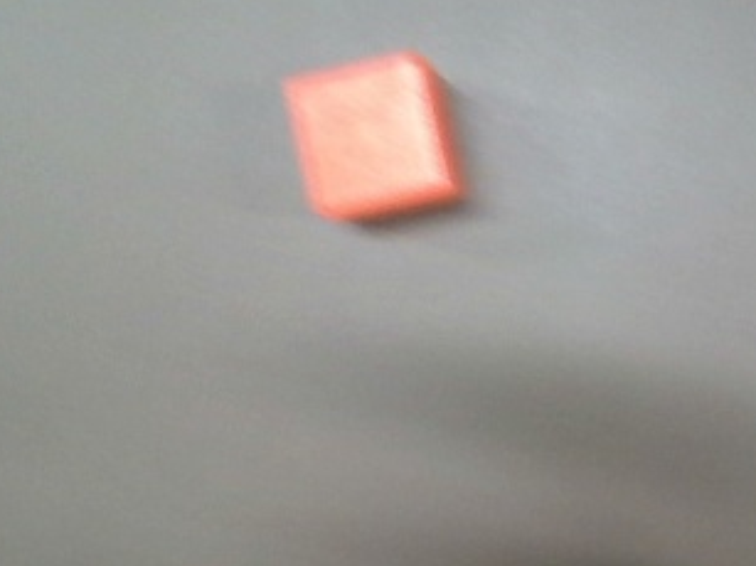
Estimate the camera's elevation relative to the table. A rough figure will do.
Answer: Approx. 15in.
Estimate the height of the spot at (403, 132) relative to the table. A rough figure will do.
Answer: Approx. 2in.
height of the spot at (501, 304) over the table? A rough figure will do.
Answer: Approx. 0in.
